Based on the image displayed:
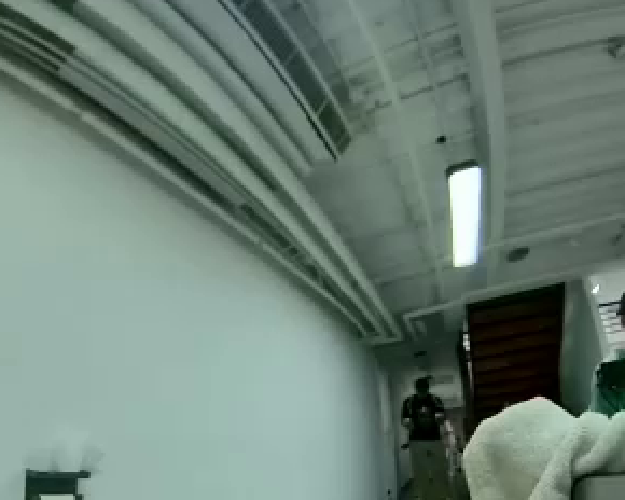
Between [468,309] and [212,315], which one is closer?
[212,315]

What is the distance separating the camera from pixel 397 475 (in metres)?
4.314

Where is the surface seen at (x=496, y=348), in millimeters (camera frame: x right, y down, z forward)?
(2442, 1092, 4166)

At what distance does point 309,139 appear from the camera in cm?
182.7

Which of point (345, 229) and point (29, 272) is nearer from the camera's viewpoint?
point (29, 272)

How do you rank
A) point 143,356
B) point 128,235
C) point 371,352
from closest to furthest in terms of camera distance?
point 143,356
point 128,235
point 371,352

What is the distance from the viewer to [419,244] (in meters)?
3.187

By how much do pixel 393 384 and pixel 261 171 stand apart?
4.124m

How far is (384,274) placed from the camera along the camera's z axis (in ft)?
11.839

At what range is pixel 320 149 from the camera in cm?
188.9

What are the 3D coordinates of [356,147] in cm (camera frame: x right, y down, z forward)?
(28.8, -64.8, 224.4)

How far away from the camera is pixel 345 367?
3375 millimetres

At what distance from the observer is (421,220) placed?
9.511ft

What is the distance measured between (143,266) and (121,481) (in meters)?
0.888

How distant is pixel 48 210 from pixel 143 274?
46.5 centimetres

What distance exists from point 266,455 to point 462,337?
13.038 feet

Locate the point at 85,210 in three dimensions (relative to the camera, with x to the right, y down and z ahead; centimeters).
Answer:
(-84.6, -21.3, 110.9)

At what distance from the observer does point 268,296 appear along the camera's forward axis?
7.383ft

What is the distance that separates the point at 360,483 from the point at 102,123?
3657mm

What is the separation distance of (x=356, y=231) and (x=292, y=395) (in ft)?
4.944

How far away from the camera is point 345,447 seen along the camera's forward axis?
2.744 m

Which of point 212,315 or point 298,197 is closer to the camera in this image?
point 212,315

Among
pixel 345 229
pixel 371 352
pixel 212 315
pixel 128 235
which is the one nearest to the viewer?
pixel 128 235
